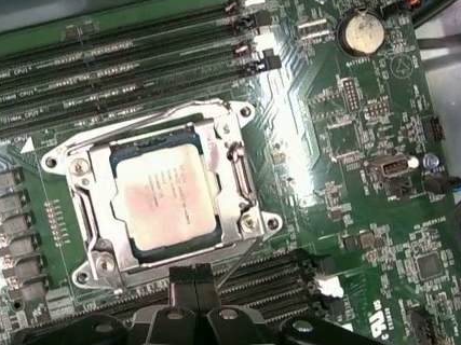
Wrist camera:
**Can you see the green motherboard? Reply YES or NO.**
YES

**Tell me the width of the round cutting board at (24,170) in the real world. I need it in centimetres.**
Can't see any round cutting board

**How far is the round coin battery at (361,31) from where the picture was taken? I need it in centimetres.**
20.7cm

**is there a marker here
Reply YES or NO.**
NO

